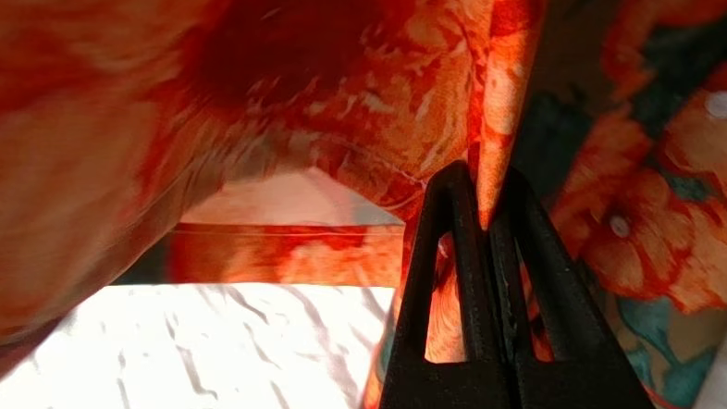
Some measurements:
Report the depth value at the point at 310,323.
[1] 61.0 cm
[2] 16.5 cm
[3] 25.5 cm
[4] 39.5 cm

1

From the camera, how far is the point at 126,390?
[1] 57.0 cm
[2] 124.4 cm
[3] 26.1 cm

1

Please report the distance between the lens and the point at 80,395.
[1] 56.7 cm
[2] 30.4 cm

1

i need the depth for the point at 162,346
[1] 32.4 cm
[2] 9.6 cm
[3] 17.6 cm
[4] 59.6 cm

4

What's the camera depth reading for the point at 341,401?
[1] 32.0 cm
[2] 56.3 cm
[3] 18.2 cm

2

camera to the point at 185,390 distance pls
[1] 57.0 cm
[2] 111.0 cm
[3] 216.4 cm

1

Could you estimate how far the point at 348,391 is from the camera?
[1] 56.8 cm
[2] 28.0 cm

1

